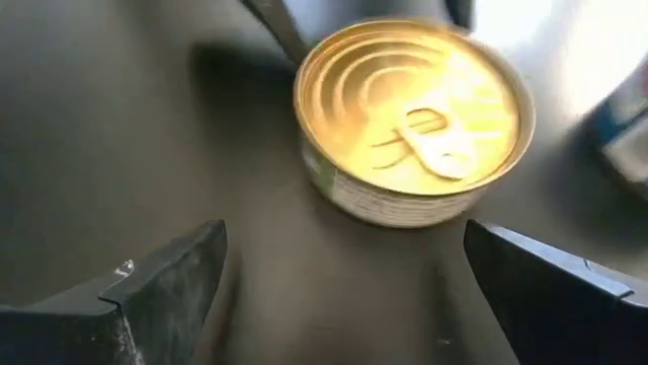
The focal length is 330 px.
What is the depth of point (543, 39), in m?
0.20
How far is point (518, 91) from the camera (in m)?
0.13
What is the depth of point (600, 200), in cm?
15.2
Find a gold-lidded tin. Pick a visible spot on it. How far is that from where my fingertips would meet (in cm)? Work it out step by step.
Where the fingertips would meet: at (354, 239), depth ≈ 10.9 cm
Gold-lidded tin: at (399, 80), depth ≈ 13.3 cm
Ahead = object depth - fingertip depth = 13.3 - 10.9 = 2.4 cm
Right of the fingertips ≈ 2.1 cm
Down from the fingertips ≈ -6.0 cm
Distance = √(ahead² + right² + down²) = √(2.4² + 2.1² + (-6.0)²) = 6.8 cm
